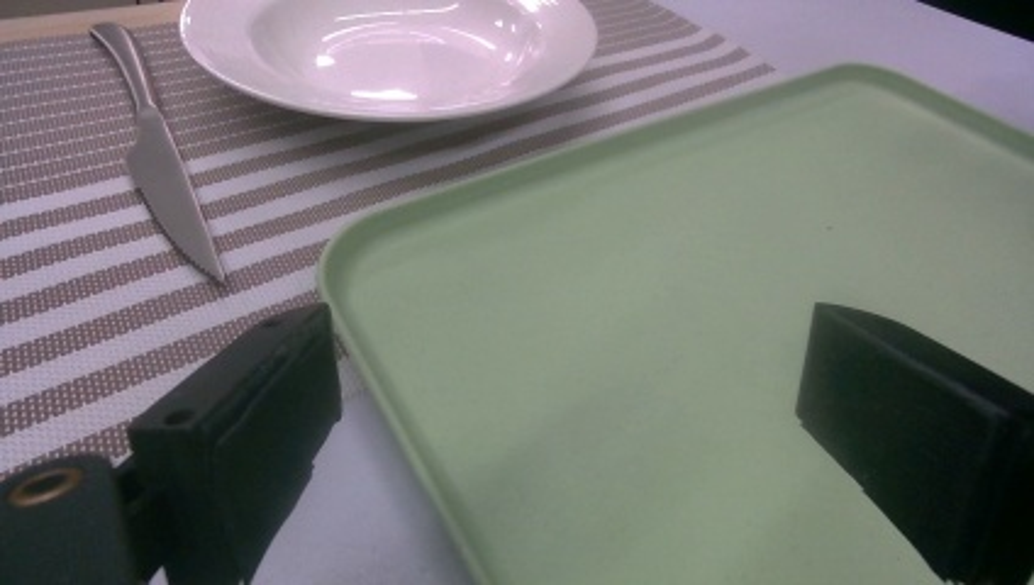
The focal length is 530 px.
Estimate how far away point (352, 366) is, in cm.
17.4
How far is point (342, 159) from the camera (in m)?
0.244
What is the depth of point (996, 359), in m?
0.203
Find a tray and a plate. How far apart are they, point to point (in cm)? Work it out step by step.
Tray: pixel (681, 281), depth ≈ 21.1 cm
Plate: pixel (391, 47), depth ≈ 31.1 cm
Offset in the image plane ≈ 19.8 cm
Depth offset = 31.1 - 21.1 = 10.0 cm
Total distance = sqrt(offset in the image plane^2 + depth offset^2) = sqrt(19.8^2 + 10.0^2) = 22.2 cm
